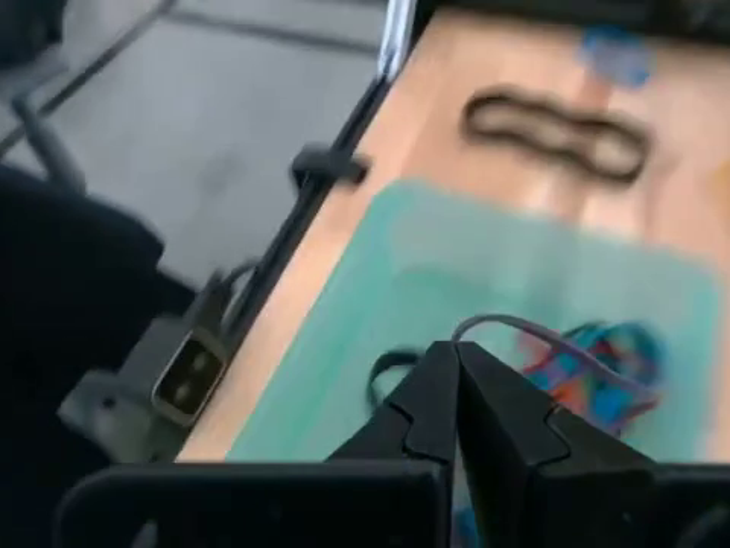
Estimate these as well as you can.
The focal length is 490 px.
How far away does the spot at pixel (160, 43) sit from the point where this was shot? Tell me briefly.
Answer:
About 2016 millimeters from the camera.
how far between the spot at pixel (133, 31) and the spot at pixel (142, 477)
Tell me briefly.
Answer:
It's about 2480 millimeters.
How far off is the spot at pixel (298, 265) from whoever took this picture? Tell me briefly.
Answer:
The spot at pixel (298, 265) sits about 345 millimeters away.
please estimate depth for the spot at pixel (142, 477)
Tell me briefly.
Answer:
Looks like 36 millimeters.
What's the distance from my viewpoint to the spot at pixel (513, 332)? Tell me briefly.
Answer:
That's 297 millimeters.
Please tell me the depth of the spot at pixel (606, 337) as seen from the camera. Tell me briefly.
Answer:
The camera is 269 millimeters from the spot at pixel (606, 337).
Please identify which of the spot at pixel (415, 28) and the spot at pixel (133, 31) is nearest the camera. Tell me briefly.
Answer:
The closer one is the spot at pixel (415, 28).
